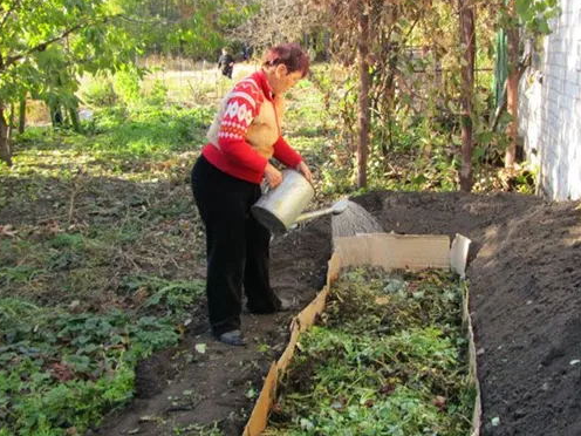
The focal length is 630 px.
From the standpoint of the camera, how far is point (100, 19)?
6508mm

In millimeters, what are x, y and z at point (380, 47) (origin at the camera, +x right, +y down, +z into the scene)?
(975, -1854, 6787)

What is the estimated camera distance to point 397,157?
7.94 meters

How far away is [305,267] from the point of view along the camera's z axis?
5.13 m

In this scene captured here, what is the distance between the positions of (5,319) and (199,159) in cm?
171

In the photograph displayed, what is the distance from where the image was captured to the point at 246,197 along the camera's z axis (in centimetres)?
370

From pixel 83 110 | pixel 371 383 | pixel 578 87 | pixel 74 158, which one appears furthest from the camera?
pixel 83 110

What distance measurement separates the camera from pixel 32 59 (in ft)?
22.6

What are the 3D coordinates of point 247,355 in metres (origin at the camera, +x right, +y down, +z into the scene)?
(-0.24, 0.79, 3.69)

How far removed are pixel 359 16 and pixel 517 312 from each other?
4.23 metres

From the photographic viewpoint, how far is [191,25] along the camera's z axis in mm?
7063

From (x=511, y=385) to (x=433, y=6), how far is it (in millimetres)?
4808

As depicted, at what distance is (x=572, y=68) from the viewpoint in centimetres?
486

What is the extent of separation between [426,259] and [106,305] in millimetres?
2460

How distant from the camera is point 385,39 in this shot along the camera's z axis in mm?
6803

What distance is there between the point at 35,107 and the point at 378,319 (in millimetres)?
13209

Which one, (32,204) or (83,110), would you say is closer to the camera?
(32,204)

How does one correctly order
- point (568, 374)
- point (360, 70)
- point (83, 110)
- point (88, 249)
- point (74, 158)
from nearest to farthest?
point (568, 374)
point (88, 249)
point (360, 70)
point (74, 158)
point (83, 110)

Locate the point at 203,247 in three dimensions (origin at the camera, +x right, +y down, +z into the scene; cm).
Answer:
(-79, 27, 584)

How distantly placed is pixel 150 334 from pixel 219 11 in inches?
179

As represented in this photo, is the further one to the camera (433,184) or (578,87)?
(433,184)

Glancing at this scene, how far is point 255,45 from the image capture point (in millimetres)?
18921
